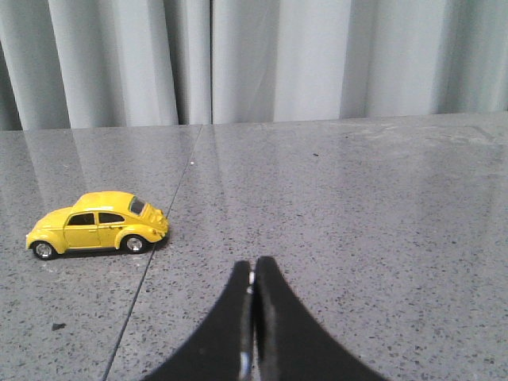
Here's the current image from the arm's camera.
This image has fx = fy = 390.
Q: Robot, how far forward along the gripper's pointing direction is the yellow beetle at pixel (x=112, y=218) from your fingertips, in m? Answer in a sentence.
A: Projected onto the approach axis, the distance from the fingertips to the yellow beetle at pixel (x=112, y=218) comes to 0.174m.
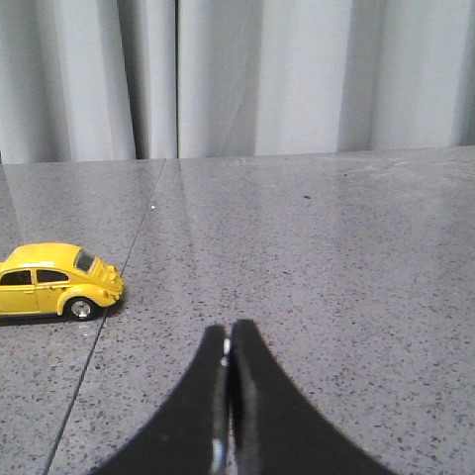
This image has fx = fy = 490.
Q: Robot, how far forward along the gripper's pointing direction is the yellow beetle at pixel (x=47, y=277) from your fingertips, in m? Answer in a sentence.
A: Projected onto the approach axis, the distance from the fingertips to the yellow beetle at pixel (x=47, y=277) comes to 0.174m.
